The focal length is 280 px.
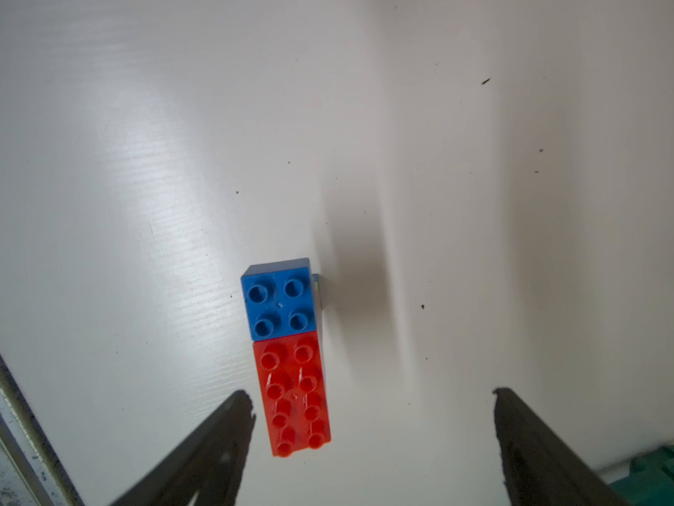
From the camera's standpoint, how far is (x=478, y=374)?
0.276 m

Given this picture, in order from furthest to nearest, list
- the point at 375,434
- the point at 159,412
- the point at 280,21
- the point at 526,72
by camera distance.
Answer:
the point at 375,434 > the point at 159,412 > the point at 526,72 > the point at 280,21

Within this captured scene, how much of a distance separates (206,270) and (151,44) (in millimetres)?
143

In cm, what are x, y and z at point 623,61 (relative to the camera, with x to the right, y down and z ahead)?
(25.2, -15.7, 22.2)

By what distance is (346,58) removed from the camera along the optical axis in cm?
20.5

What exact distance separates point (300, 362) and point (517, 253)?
22.5 cm

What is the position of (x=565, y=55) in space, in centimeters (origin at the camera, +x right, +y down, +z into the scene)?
(19.2, -15.4, 21.7)

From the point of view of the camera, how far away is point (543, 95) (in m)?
0.222

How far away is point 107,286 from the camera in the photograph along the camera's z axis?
0.740ft

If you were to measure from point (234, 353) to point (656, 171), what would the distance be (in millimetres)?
429

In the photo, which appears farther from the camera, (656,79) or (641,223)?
(641,223)

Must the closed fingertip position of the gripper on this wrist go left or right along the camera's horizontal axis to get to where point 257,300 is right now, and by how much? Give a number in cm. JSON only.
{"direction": "left", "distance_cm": 4.7}

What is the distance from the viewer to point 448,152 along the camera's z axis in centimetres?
22.6

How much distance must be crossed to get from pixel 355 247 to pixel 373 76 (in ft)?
0.400

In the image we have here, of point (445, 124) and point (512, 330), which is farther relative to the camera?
point (512, 330)

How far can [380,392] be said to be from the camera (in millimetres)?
269

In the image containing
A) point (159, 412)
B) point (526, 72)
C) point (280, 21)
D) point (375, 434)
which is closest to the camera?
point (280, 21)

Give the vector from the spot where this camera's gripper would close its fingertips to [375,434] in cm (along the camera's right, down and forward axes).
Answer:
(2.9, 11.8, 18.4)

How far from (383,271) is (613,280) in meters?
0.250

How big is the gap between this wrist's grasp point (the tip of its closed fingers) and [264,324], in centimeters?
6.3

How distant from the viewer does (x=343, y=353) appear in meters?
0.256

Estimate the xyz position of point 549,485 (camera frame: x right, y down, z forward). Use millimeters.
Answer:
(51, 52, 64)

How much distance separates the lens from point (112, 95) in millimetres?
199

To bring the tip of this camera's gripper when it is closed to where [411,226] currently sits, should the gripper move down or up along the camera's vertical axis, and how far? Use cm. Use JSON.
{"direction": "up", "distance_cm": 7.1}

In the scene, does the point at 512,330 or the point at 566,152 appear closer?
the point at 566,152

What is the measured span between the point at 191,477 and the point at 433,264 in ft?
0.711

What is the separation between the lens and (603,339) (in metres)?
0.284
